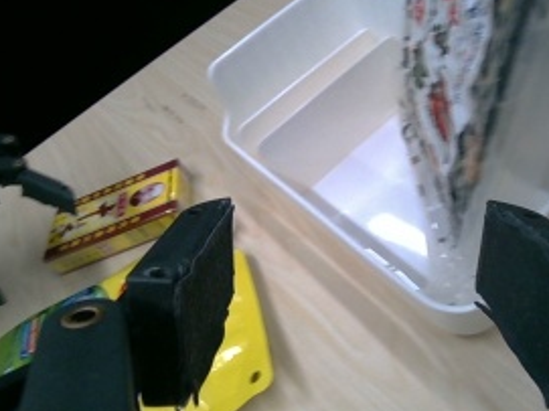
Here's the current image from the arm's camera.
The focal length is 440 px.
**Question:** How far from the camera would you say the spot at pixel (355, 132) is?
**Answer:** 32.1 cm

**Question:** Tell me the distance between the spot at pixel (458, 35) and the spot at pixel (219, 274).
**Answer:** 14.5 cm

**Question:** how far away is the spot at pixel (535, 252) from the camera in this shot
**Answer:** 7.5 cm

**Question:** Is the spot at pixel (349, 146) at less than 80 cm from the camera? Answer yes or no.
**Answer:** yes

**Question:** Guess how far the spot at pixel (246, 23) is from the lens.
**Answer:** 53.4 cm

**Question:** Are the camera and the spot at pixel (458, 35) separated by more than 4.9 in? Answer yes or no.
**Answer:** yes

